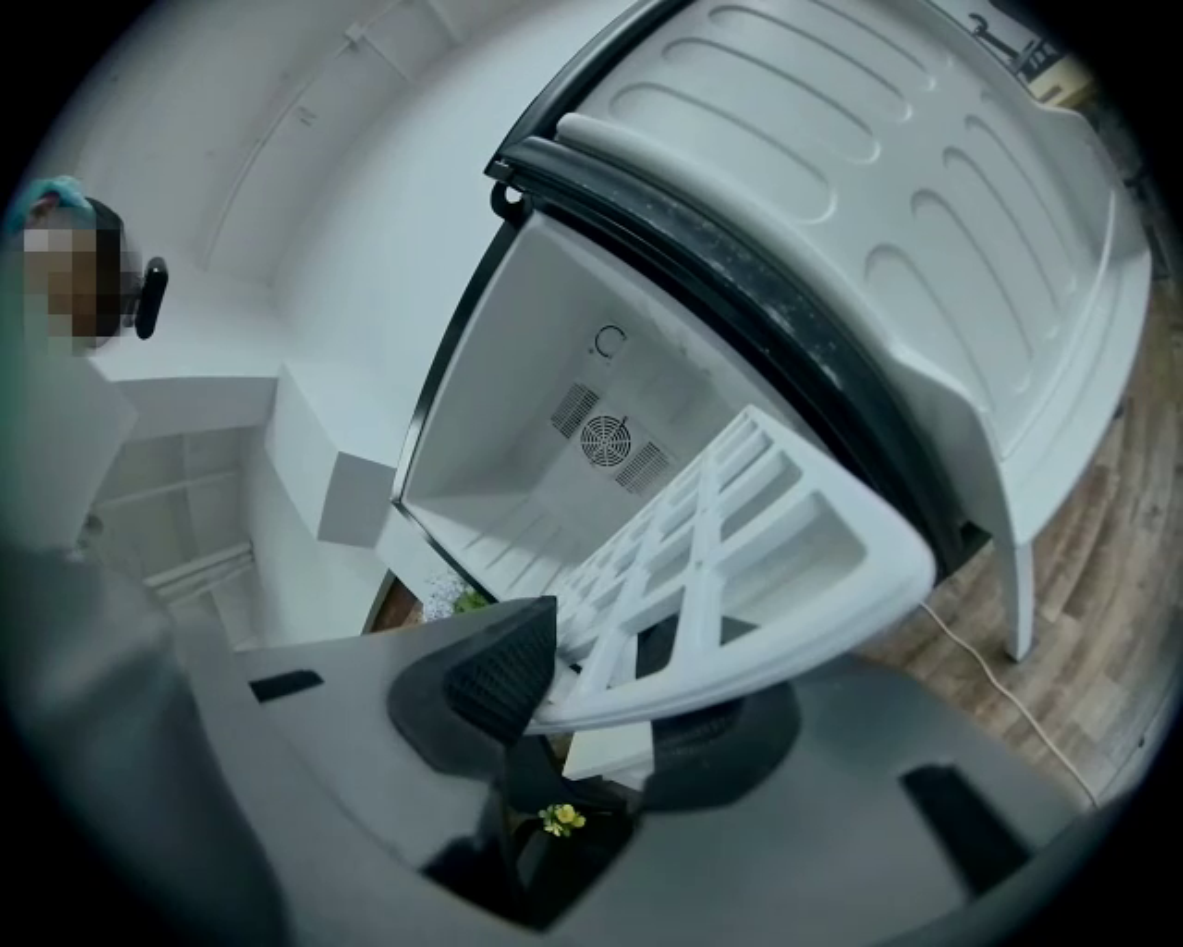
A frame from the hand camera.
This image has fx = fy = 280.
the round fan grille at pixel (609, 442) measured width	0.078 m
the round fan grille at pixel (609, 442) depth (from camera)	0.427 m
